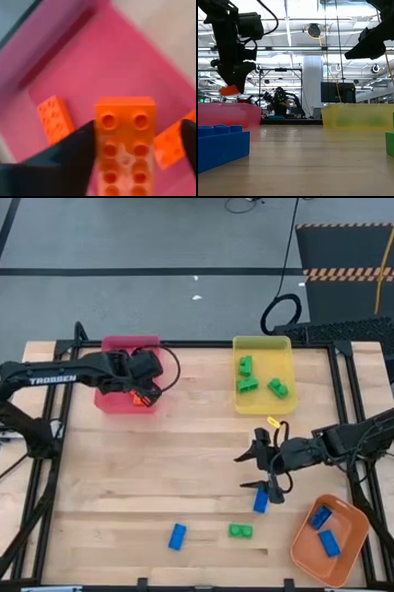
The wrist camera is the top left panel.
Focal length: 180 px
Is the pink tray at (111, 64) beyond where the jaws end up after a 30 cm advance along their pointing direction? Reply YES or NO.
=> NO
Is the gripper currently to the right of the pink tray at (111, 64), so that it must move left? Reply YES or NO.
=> YES
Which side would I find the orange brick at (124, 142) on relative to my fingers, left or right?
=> Left
